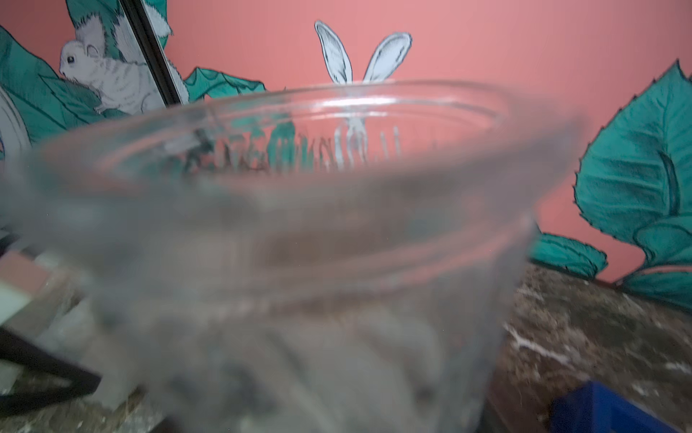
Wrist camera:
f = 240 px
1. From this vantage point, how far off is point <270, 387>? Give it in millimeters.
75
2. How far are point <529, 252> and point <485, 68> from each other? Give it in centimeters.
27.0
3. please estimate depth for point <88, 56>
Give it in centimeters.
50.9
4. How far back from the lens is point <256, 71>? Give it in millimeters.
507
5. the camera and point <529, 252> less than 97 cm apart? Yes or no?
yes
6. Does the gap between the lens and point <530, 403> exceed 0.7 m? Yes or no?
no
